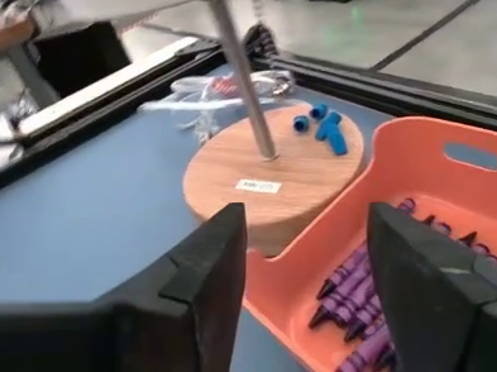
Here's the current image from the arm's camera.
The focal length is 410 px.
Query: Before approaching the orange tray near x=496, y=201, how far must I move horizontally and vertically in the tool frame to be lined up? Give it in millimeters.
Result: right: 119mm / down: 51mm
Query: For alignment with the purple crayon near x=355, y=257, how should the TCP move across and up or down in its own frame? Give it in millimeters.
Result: right: 40mm / down: 84mm
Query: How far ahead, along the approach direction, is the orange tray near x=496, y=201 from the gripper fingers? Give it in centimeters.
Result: 11.3cm
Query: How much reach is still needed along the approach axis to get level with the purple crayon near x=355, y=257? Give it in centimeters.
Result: 10.8cm
